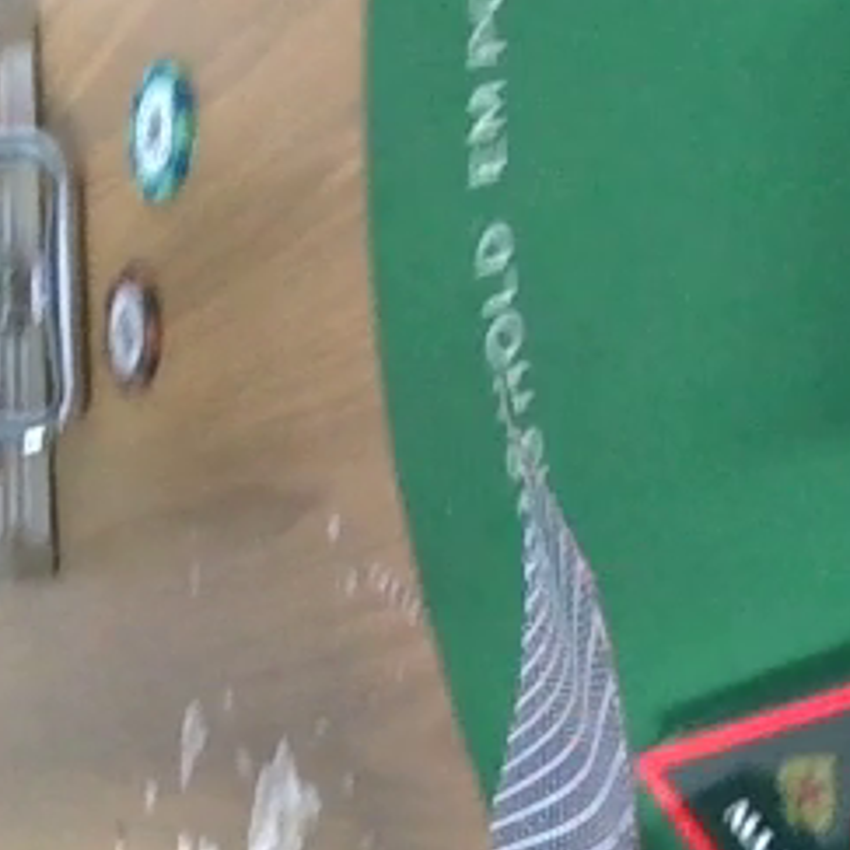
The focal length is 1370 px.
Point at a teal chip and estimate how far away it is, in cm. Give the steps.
Location: (166, 120)
Opposite edges: (162, 61), (162, 201)
Apparent size = 201 − 61 = 140 px
True size ≈ 4.1 cm
Depth = focal length × true size ÷ apparent size = 1370 × 4.1 ÷ 140 = 40.1 cm
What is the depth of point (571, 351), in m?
0.264
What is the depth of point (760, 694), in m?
0.231
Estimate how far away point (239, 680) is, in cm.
38.4
